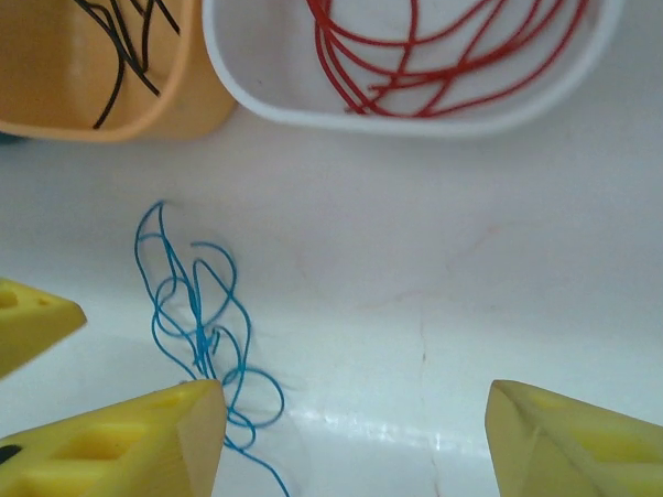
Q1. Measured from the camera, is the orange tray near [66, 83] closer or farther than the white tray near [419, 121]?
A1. farther

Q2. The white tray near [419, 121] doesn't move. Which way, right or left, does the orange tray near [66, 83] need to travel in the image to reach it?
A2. right

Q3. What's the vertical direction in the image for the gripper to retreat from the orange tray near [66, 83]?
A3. down

